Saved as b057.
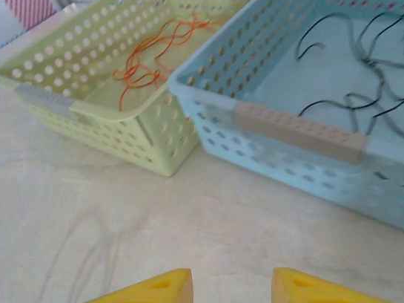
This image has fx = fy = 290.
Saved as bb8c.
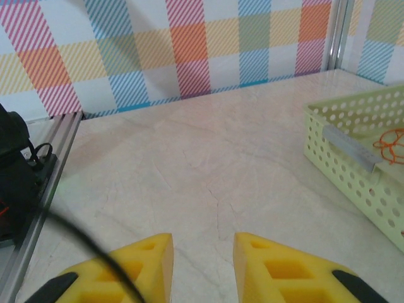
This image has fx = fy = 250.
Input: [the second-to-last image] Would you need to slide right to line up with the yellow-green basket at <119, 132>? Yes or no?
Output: No.
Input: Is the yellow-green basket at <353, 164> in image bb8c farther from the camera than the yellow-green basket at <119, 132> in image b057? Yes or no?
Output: Yes.
